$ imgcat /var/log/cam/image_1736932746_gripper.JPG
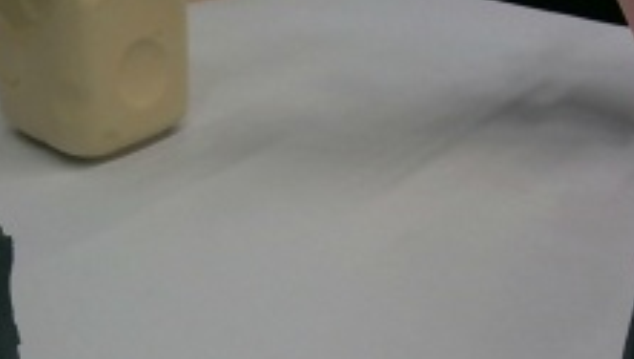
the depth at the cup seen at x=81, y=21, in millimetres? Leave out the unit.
268
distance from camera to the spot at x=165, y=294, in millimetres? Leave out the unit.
227
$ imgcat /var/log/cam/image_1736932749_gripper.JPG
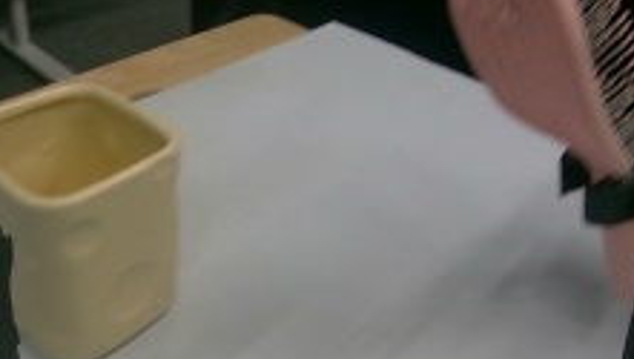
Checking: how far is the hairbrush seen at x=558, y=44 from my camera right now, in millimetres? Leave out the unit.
233
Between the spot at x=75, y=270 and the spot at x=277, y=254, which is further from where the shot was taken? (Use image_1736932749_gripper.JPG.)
spot at x=277, y=254
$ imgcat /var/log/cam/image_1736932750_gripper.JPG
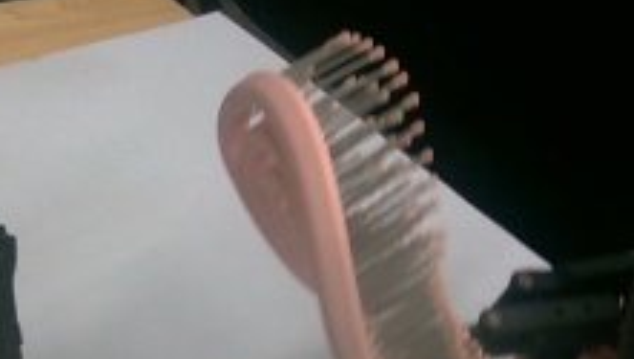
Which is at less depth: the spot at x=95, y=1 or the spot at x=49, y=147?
spot at x=49, y=147
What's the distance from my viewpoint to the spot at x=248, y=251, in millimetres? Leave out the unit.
384
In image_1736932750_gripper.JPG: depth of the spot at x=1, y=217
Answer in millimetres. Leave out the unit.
332
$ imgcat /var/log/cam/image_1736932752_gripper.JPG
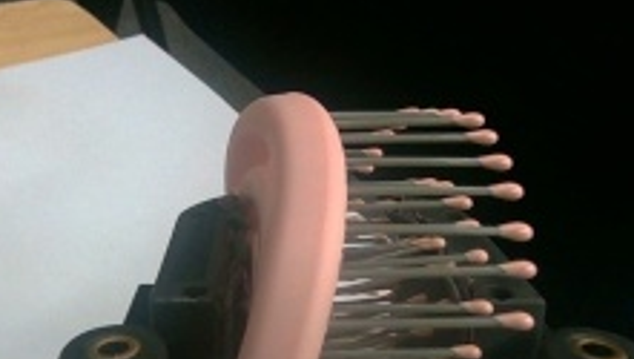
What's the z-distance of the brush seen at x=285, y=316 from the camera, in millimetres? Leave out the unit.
61
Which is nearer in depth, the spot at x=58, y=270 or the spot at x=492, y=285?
spot at x=492, y=285
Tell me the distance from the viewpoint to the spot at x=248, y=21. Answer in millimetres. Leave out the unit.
1248
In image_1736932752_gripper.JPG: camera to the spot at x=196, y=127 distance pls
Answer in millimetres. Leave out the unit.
478
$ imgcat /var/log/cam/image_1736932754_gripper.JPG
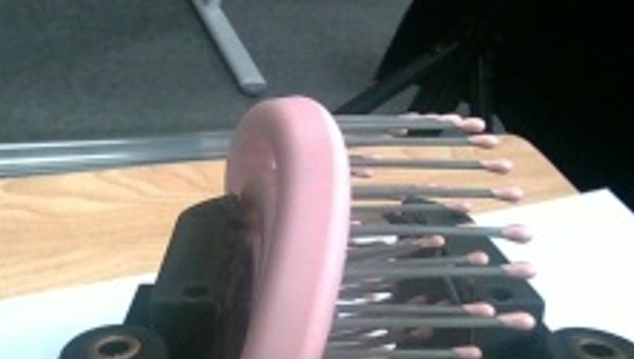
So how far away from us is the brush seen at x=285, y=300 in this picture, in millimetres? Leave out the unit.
62
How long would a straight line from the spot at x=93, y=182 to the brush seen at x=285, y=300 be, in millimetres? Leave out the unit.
340
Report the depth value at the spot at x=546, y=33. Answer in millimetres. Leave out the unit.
1360
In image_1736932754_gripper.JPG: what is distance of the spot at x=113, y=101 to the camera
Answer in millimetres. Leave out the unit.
1357
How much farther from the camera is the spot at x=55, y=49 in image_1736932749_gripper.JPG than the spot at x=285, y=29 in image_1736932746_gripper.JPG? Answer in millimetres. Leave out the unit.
1317
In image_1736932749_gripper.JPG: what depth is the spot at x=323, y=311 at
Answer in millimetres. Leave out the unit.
361
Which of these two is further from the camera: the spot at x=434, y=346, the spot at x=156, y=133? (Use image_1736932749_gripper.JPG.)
spot at x=434, y=346
